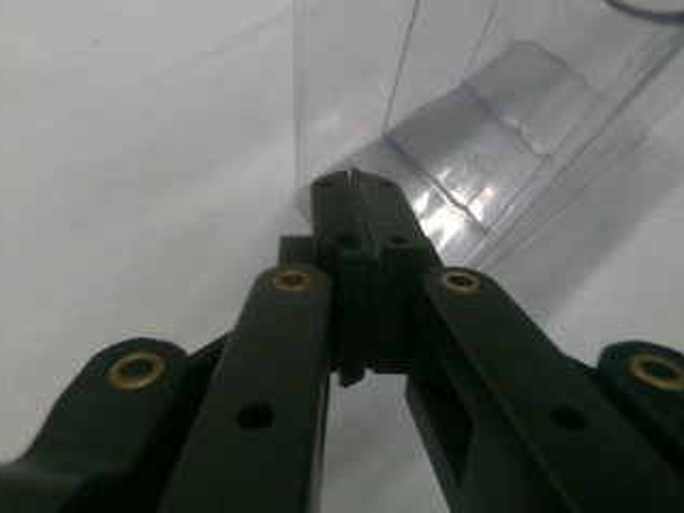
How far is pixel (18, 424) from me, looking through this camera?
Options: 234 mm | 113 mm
113 mm
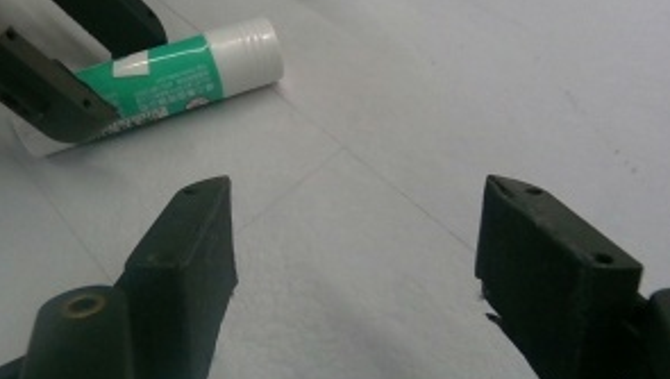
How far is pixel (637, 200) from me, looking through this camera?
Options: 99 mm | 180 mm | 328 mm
180 mm
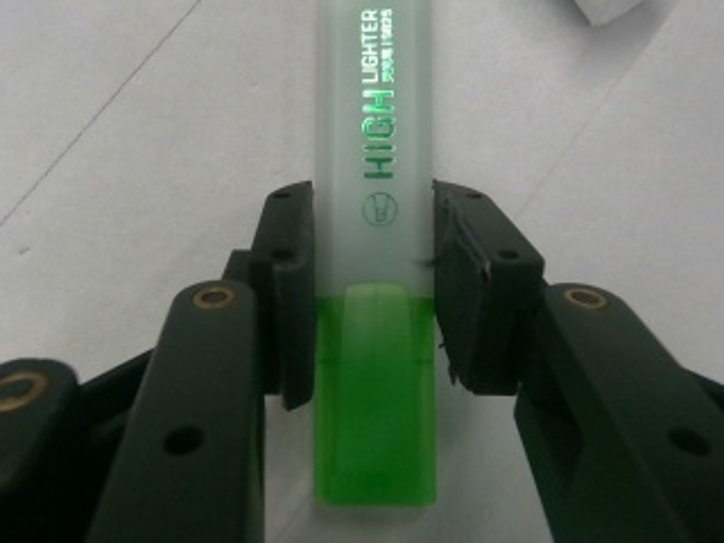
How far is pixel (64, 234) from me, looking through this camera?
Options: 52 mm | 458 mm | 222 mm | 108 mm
108 mm
